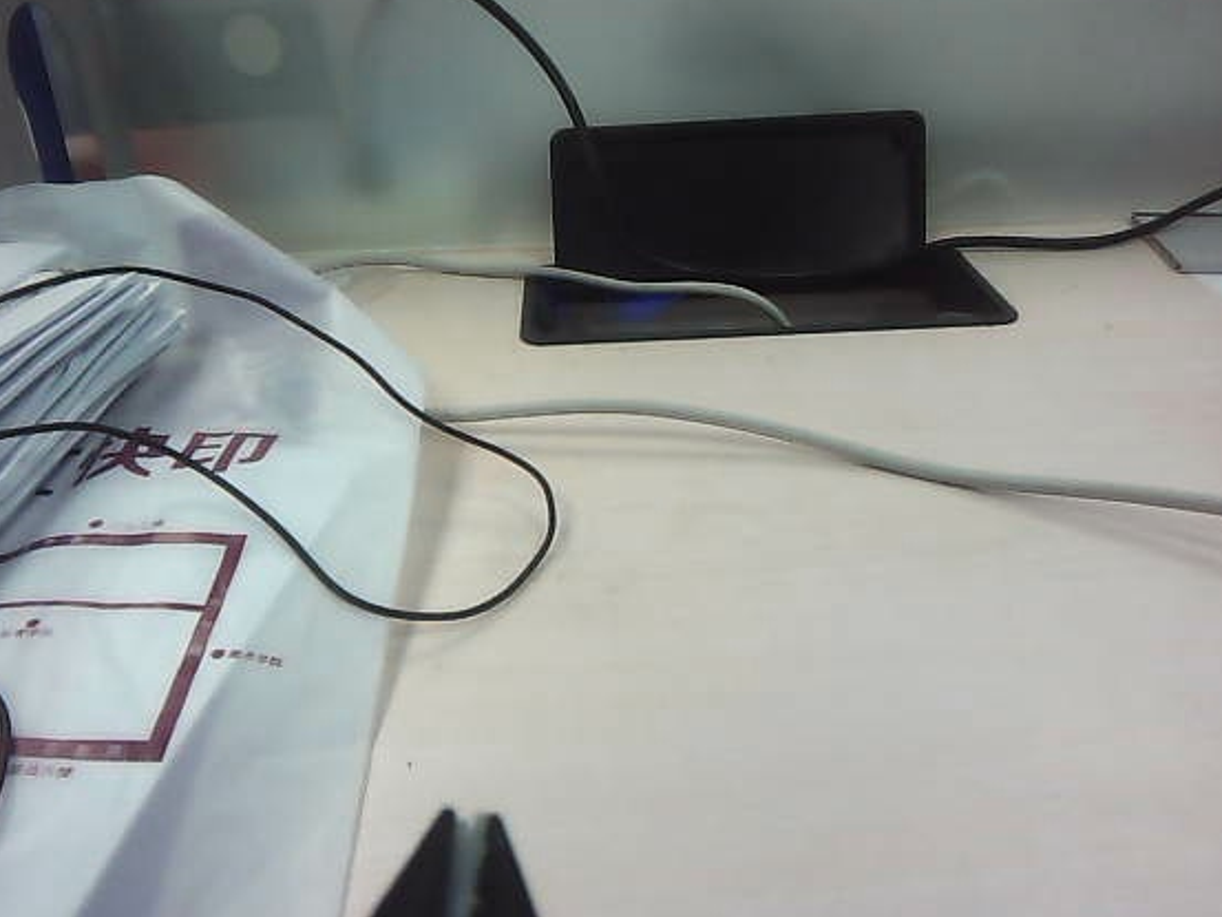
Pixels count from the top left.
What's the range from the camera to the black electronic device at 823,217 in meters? 0.608
